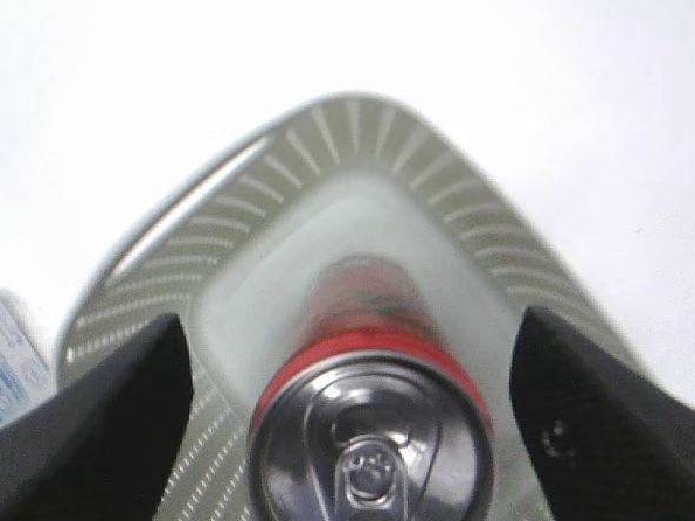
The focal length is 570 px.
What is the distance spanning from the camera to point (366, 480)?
11.4 cm

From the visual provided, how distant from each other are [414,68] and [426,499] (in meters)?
0.184

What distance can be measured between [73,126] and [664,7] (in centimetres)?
26.0

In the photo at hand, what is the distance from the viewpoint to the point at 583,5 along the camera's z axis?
236mm

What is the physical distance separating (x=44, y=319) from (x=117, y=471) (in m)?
0.211

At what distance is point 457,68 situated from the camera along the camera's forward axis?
0.799 feet

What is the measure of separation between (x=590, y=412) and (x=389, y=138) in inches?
7.05

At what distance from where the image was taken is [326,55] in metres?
0.247

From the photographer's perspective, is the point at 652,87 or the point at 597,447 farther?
the point at 652,87

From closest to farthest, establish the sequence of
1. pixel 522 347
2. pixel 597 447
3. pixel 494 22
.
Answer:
pixel 597 447 → pixel 522 347 → pixel 494 22

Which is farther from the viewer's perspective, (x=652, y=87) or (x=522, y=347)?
(x=652, y=87)

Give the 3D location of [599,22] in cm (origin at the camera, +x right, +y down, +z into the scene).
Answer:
(10.6, -10.0, 23.7)

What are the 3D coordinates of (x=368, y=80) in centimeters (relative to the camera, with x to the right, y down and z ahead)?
(0.9, -7.9, 24.7)

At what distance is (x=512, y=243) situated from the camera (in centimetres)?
25.2

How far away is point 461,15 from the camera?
24.0 cm

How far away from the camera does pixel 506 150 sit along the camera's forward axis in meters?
0.247

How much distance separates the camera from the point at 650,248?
252 mm

